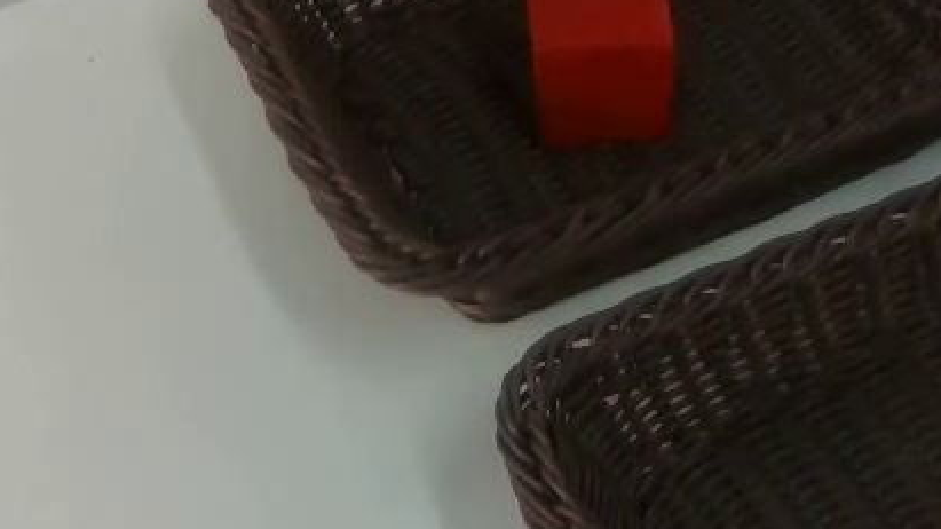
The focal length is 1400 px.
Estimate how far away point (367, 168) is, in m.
0.50
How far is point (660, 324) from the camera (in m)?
0.44
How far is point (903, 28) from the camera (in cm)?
56.2
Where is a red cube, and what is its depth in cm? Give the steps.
Pixel: (601, 26)
Opposite edges: (531, 50), (675, 37)
Size in pixels = √((675 - 531)² + (50 - 37)²) = 145 px
Physical size ≈ 4.9 cm
Depth = focal length · physical size / size in pixels = 1400 · 4.9 / 145 = 47.3 cm
